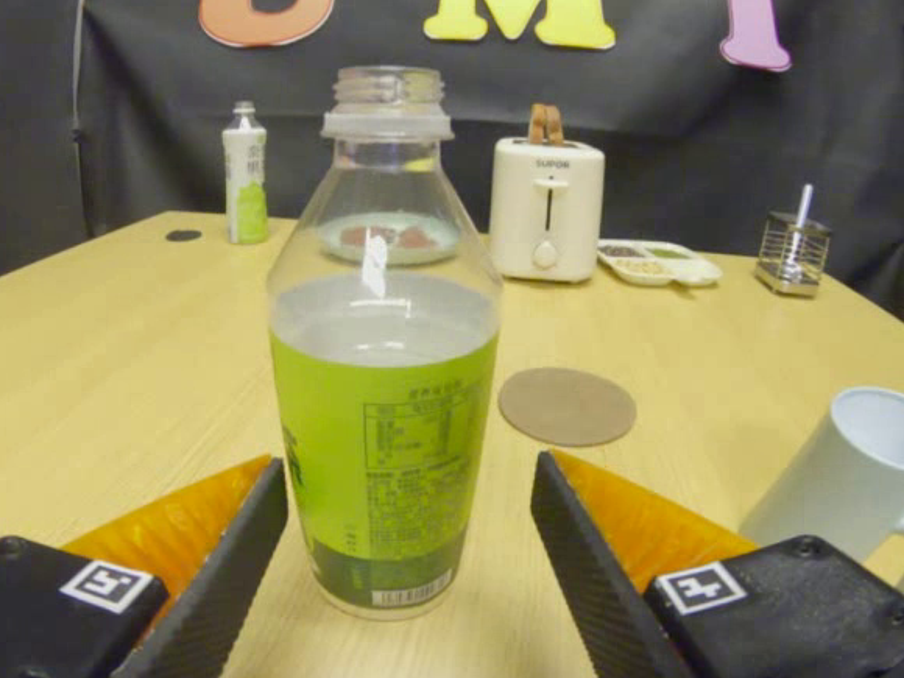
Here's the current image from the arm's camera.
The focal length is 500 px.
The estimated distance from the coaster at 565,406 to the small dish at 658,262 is 13.8 inches.
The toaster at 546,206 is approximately 4.5 inches in width.
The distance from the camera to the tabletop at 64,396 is 10.2 inches.
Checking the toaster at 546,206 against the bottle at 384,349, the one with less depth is the bottle.
